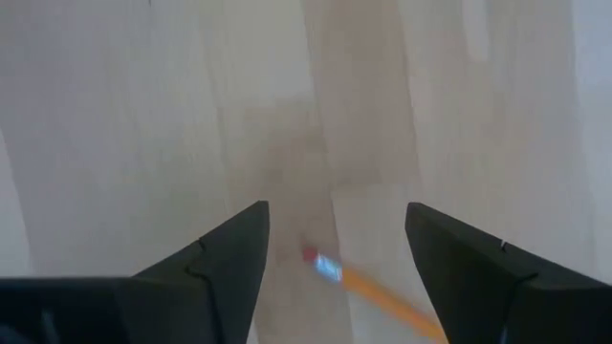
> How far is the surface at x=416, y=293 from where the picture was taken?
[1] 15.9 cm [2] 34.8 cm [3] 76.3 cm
1
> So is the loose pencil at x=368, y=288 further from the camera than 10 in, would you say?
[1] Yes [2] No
2
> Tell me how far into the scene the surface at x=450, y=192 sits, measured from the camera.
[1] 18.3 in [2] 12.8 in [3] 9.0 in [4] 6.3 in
4
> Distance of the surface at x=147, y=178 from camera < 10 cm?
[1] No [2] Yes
1
